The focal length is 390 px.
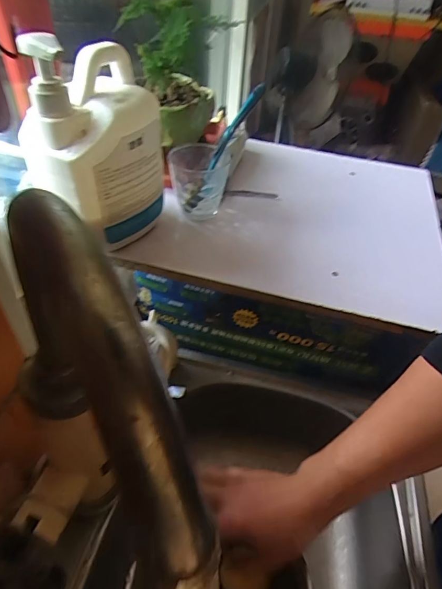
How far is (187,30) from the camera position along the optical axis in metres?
0.443

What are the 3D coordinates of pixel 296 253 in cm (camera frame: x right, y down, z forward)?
(10.7, -5.8, 55.5)

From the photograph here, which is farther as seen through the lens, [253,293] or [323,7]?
[323,7]

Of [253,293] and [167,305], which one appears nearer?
[253,293]

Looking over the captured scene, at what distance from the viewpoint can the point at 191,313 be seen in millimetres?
579

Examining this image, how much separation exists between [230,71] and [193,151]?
0.609m

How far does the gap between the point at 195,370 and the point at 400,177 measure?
1.506ft

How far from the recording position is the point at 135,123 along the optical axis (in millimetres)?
397

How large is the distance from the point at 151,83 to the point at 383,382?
1.704 feet

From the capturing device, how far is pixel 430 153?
1694 mm

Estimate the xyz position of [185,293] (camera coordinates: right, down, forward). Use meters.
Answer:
(-0.050, -0.001, 0.553)

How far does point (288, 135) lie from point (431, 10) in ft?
1.872

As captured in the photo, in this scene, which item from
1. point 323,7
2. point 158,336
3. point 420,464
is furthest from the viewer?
point 323,7

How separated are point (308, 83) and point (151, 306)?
1083 millimetres

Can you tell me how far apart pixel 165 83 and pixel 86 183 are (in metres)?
0.230

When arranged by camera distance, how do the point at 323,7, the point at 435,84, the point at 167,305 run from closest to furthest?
the point at 167,305, the point at 323,7, the point at 435,84

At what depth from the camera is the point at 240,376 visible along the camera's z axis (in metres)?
0.582

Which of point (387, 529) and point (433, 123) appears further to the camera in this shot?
point (433, 123)

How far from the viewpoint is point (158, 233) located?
533 millimetres

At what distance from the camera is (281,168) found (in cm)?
64.9

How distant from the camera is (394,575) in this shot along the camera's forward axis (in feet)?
1.441

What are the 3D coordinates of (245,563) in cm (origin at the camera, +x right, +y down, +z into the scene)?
(2.4, 27.2, 39.4)

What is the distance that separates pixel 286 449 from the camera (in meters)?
0.665
